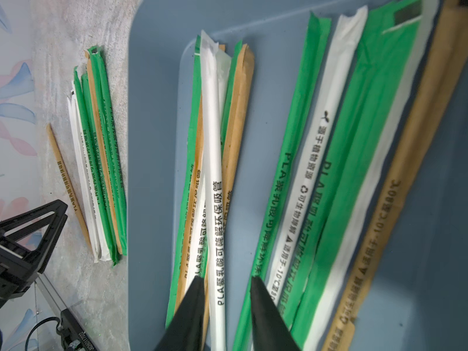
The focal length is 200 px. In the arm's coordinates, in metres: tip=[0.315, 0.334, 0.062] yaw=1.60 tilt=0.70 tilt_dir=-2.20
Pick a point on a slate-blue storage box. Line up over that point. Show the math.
Slate-blue storage box: at (464, 213)
Where the gripper would land: (265, 257)
Gap right in the image ≈ 0.087 m
Gap up in the image ≈ 0.037 m
Image right, in the arm's axes = (cos(yaw), sin(yaw)) = (cos(1.60), sin(1.60)) = (-0.029, 1.000)
Image up, in the arm's axes = (-sin(yaw), cos(yaw)) = (-1.000, -0.029)
Move = gap right * image right + gap up * image up = 0.087 * (-0.029, 1.000) + 0.037 * (-1.000, -0.029) = (-0.040, 0.086) m
Goal = tip + move = (0.315, 0.334) + (-0.040, 0.086) = (0.275, 0.420) m
Length of the move = sqrt((-0.040)^2 + 0.086^2) = 0.095 m
Lined up already (within 0.02 m)? 0.095 >= 0.02, so no
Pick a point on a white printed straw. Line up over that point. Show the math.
White printed straw: at (216, 213)
Where the gripper would land: (265, 257)
Gap right in the image ≈ -0.033 m
Gap up in the image ≈ 0.024 m
Image right, in the arm's axes = (cos(yaw), sin(yaw)) = (cos(1.60), sin(1.60)) = (-0.029, 1.000)
Image up, in the arm's axes = (-sin(yaw), cos(yaw)) = (-1.000, -0.029)
Move = gap right * image right + gap up * image up = -0.033 * (-0.029, 1.000) + 0.024 * (-1.000, -0.029) = (-0.023, -0.034) m
Goal = tip + move = (0.315, 0.334) + (-0.023, -0.034) = (0.292, 0.300) m
Length of the move = sqrt((-0.023)^2 + (-0.034)^2) = 0.041 m
Lined up already (within 0.02 m)? 0.041 >= 0.02, so no
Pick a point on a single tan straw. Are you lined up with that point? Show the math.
Single tan straw: at (68, 188)
Where the gripper would land: (265, 257)
Gap right in the image ≈ -0.342 m
Gap up in the image ≈ 0.018 m
Image right, in the arm's axes = (cos(yaw), sin(yaw)) = (cos(1.60), sin(1.60)) = (-0.029, 1.000)
Image up, in the arm's axes = (-sin(yaw), cos(yaw)) = (-1.000, -0.029)
Move = gap right * image right + gap up * image up = -0.342 * (-0.029, 1.000) + 0.018 * (-1.000, -0.029) = (-0.008, -0.343) m
Goal = tip + move = (0.315, 0.334) + (-0.008, -0.343) = (0.307, -0.009) m
Length of the move = sqrt((-0.008)^2 + (-0.343)^2) = 0.343 m
Lined up (within 0.02 m)? 0.343 >= 0.02, so no
